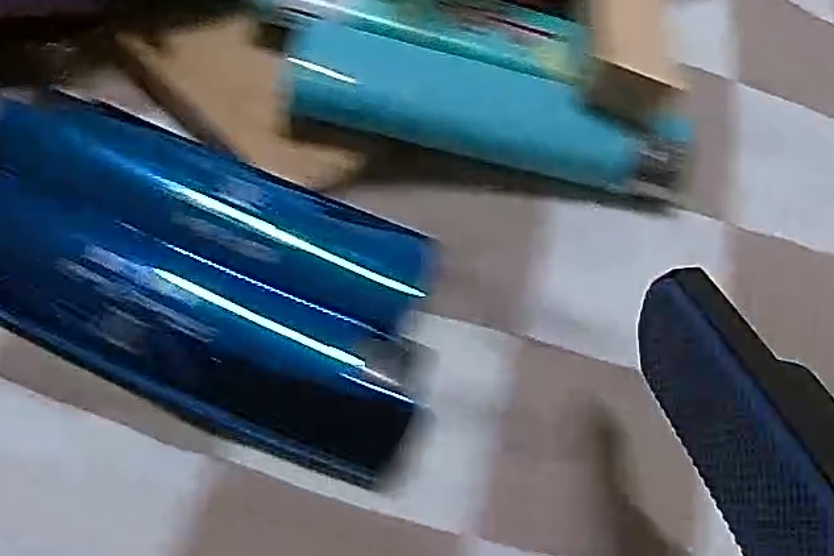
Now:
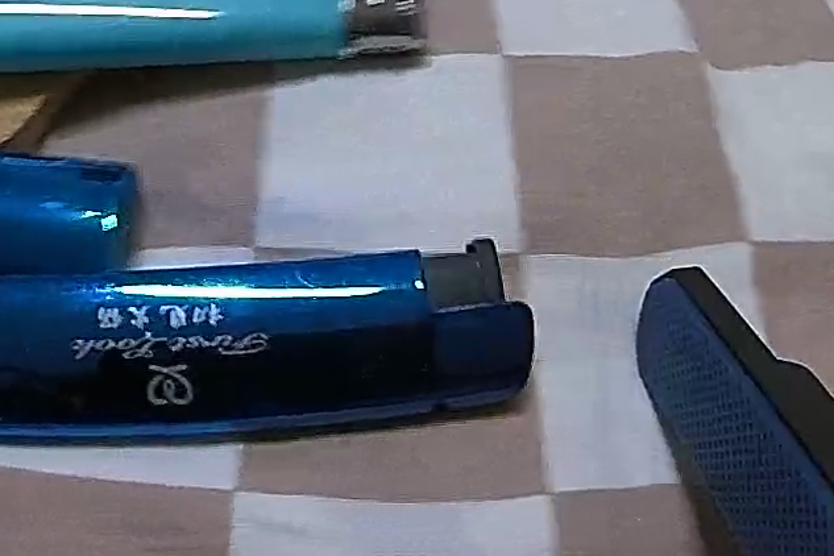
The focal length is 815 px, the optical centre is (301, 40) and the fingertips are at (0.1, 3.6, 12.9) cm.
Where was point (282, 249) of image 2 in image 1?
[544, 344]
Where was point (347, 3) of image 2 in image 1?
[632, 149]
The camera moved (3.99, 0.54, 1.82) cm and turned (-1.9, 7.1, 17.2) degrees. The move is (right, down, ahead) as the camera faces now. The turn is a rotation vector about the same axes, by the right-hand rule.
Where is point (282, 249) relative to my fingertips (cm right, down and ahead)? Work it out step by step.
Match in image 1: (544, 344)
Lens distortion: too large to triangulate
Estimated depth ≈ 11.5 cm
Right of the camera = (x − centre x) × depth / focal length = (282 − 301) × 11.5 / 815 = -0.3 cm
Down from the camera = (y − centre y) × depth / focal length = (249 − 40) × 11.5 / 815 = 2.9 cm
From the fingertips = (right, down, depth) − fingertips = (-0.3, 2.9, 11.5) − (0.1, 3.6, 12.9) = (-0.4, -0.7, -1.4) cm
Would the fingertips close on that exact spot? yes
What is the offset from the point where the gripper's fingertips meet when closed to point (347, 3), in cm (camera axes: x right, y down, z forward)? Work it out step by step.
Match in image 1: (632, 149)
Lens distortion: too large to triangulate
Estimated depth ≈ 13.6 cm
Right of the camera = (x − centre x) × depth / focal length = (347 − 301) × 13.6 / 815 = 0.8 cm
Down from the camera = (y − centre y) × depth / focal length = (3 − 40) × 13.6 / 815 = -0.6 cm
From the fingertips = (right, down, depth) − fingertips = (0.8, -0.6, 13.6) − (0.1, 3.6, 12.9) = (0.7, -4.2, 0.7) cm
Would the fingertips close on that exact spot? no
